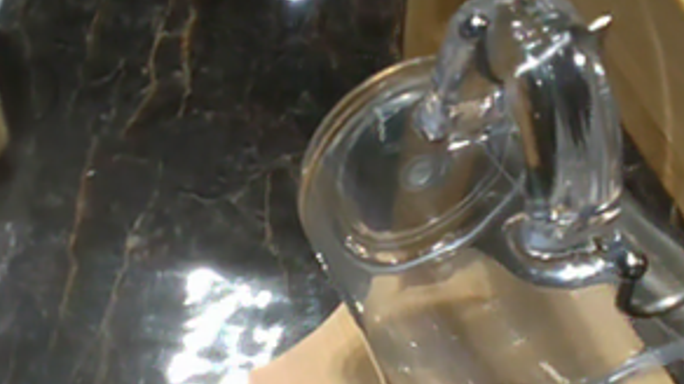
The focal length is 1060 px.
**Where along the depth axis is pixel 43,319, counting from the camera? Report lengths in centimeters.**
40.5cm

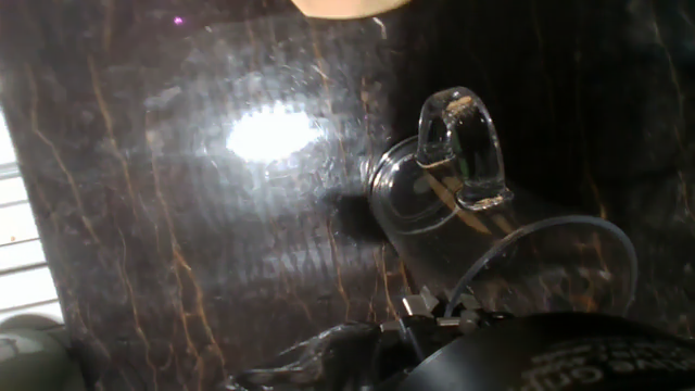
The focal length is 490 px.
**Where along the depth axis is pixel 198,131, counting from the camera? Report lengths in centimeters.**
32.7cm

